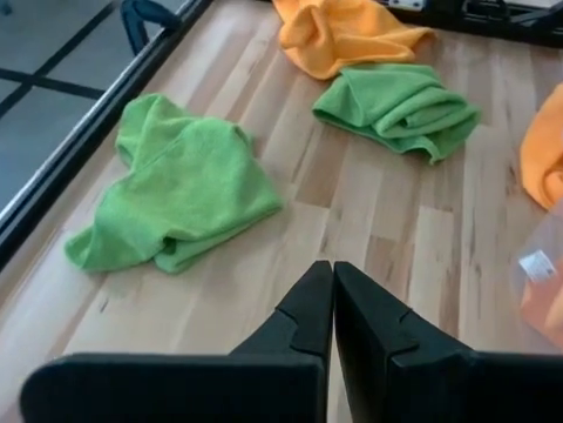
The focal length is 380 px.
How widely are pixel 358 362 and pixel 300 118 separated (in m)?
0.417

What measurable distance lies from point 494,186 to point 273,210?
241 millimetres

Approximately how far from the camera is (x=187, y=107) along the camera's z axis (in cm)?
48.1

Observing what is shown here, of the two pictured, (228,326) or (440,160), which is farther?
(440,160)

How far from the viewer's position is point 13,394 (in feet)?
0.979

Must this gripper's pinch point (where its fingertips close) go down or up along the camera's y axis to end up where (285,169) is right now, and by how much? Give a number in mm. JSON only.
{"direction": "up", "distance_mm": 66}

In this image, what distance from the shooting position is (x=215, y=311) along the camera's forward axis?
330 millimetres

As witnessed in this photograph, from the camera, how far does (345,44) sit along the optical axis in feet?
1.611

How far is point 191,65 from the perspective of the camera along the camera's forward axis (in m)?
0.531

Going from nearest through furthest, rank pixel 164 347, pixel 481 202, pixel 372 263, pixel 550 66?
pixel 164 347
pixel 372 263
pixel 481 202
pixel 550 66

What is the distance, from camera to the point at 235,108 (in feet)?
1.570

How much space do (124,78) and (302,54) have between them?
0.231m

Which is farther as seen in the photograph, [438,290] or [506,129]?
[506,129]

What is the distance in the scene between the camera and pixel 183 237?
0.336 m

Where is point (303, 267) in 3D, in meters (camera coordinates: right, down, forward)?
(0.020, 0.052, 0.352)

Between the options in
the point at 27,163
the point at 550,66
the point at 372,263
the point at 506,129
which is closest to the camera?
the point at 372,263

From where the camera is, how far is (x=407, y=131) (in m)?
0.408

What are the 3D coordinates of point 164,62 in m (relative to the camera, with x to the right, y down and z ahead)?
(-0.161, -0.206, 0.535)

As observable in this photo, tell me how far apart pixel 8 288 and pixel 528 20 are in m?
0.731

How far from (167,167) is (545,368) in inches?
14.99

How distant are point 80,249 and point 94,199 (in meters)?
0.072

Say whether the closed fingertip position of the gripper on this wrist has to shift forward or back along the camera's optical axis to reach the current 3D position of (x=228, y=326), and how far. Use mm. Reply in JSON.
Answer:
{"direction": "forward", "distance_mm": 214}

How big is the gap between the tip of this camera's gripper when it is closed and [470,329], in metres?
0.265

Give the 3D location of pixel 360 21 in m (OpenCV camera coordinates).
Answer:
(0.119, -0.285, 0.565)

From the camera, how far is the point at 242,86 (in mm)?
504

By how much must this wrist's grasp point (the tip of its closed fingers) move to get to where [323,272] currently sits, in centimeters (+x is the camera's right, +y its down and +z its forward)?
(-0.5, -0.5, -1.4)

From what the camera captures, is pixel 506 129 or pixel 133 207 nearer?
pixel 133 207
